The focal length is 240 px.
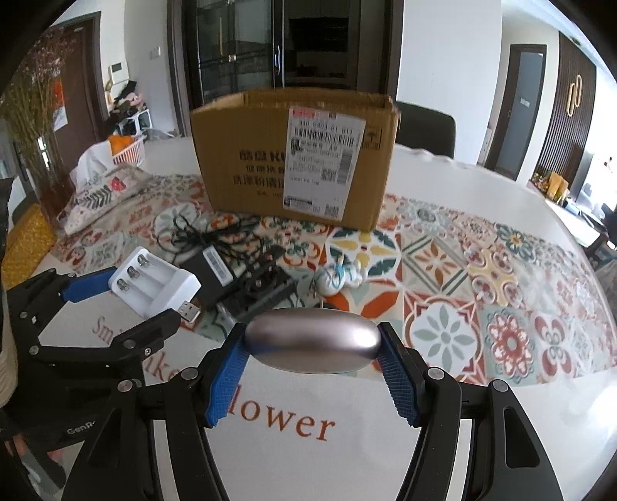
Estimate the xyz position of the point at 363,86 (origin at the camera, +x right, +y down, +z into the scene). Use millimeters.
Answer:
(343, -1188, 1227)

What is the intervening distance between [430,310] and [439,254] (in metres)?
0.093

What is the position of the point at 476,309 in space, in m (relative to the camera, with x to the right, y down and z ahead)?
(0.182, 0.049, 0.214)

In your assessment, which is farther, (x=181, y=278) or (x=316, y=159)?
(x=316, y=159)

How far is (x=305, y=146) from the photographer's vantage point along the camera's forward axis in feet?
0.737

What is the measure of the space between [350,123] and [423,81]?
131.3 cm

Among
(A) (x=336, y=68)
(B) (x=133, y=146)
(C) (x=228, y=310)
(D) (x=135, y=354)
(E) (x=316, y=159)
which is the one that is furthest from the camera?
(A) (x=336, y=68)

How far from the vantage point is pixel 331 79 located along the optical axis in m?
2.457

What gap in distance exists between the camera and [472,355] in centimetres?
17.9

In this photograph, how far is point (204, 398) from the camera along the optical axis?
0.062 meters

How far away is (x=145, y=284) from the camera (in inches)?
5.84

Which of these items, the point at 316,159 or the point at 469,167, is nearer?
the point at 316,159

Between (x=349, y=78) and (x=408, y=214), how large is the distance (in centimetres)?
149.2

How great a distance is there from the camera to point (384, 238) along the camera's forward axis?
28.9 cm

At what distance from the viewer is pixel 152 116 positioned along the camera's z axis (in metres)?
1.387

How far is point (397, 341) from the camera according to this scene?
94mm

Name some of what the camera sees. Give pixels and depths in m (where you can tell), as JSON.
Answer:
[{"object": "white basket", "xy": [127, 153], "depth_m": 0.443}, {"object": "open cardboard box", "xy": [293, 161], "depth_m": 0.241}, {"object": "black power adapter", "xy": [209, 268], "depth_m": 0.204}, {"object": "white table", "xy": [346, 444], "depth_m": 0.137}, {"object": "printed pouch", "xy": [103, 194]}, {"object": "dark chair", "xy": [424, 131], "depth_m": 0.640}]

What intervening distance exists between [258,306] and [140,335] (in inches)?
4.30
